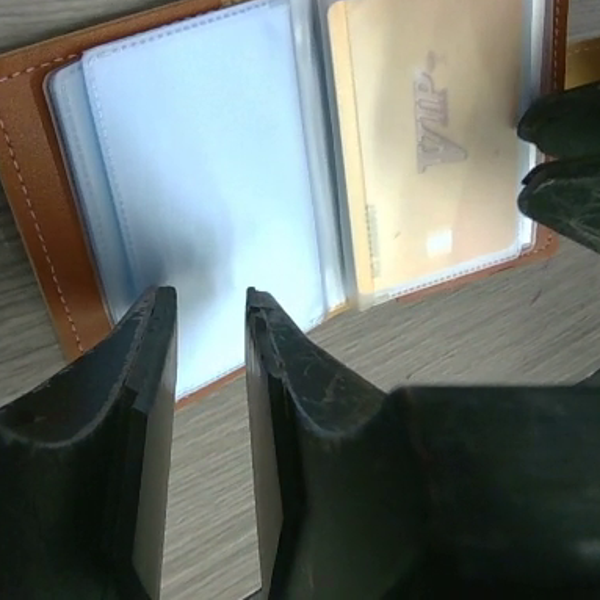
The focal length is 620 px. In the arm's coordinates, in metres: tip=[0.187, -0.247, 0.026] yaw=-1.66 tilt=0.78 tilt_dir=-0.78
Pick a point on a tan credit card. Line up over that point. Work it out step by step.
Tan credit card: pixel (428, 52)
Where the gripper would land: (189, 290)
Offset right in the picture: about 0.062 m
Offset up in the picture: about 0.058 m
Picture right, in the arm's axes = (cos(yaw), sin(yaw)) = (cos(-1.66), sin(-1.66)) = (-0.089, -0.996)
Picture up, in the arm's axes = (-sin(yaw), cos(yaw)) = (0.996, -0.089)
Move = offset right * picture right + offset up * picture up = 0.062 * (-0.089, -0.996) + 0.058 * (0.996, -0.089) = (0.052, -0.067) m
Target = tip + move = (0.187, -0.247) + (0.052, -0.067) = (0.239, -0.314) m
Distance to move = sqrt(0.052^2 + (-0.067)^2) = 0.085 m
Lined up already (within 0.02 m)? 0.085 >= 0.02, so no
